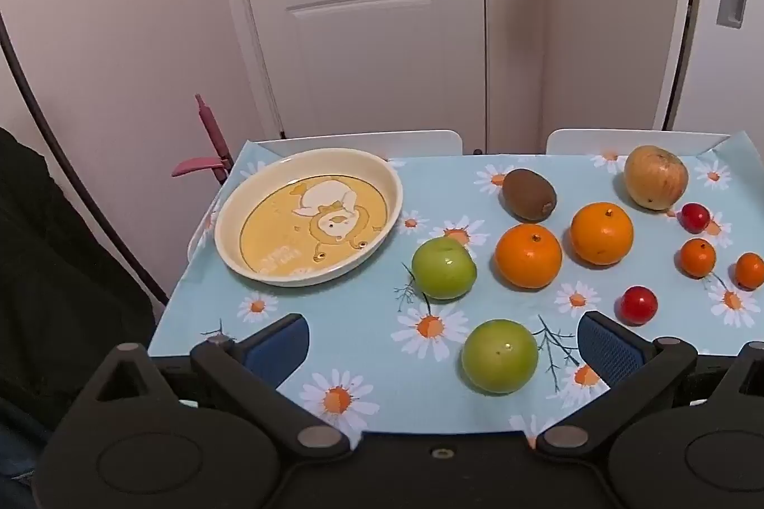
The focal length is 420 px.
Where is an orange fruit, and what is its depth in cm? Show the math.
Location: (601, 232)
Opposite edges: (601, 202), (601, 265)
Apparent size = 265 - 202 = 63 px
True size ≈ 5.6 cm
Depth = focal length * true size / apparent size = 420 * 5.6 / 63 = 37.3 cm
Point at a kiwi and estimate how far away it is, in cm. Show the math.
Location: (530, 197)
Opposite edges: (504, 179), (551, 211)
Apparent size = sqrt((551 - 504)^2 + (211 - 179)^2) = 57 px
True size ≈ 5.9 cm
Depth = focal length * true size / apparent size = 420 * 5.9 / 57 = 43.5 cm
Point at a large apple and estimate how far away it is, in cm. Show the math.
Location: (442, 268)
Opposite edges: (424, 242), (459, 295)
Apparent size = sqrt((459 - 424)^2 + (295 - 242)^2) = 64 px
True size ≈ 5.1 cm
Depth = focal length * true size / apparent size = 420 * 5.1 / 64 = 33.5 cm
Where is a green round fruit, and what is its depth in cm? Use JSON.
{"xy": [498, 356], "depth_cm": 26.0}
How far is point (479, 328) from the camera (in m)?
0.281
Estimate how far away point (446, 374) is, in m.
0.301
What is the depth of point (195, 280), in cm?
35.8
